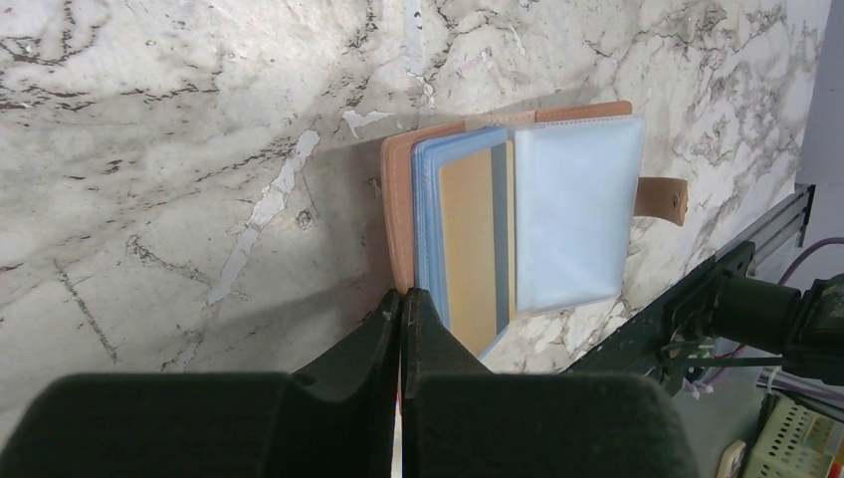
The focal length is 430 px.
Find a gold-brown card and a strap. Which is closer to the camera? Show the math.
Gold-brown card: at (473, 249), depth ≈ 17.2 cm
Strap: at (662, 197), depth ≈ 22.7 cm
Compare the depths: 17.2 < 22.7
Closer to the camera: gold-brown card
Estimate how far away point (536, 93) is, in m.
0.205
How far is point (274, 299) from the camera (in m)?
0.145
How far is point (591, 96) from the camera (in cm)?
23.4
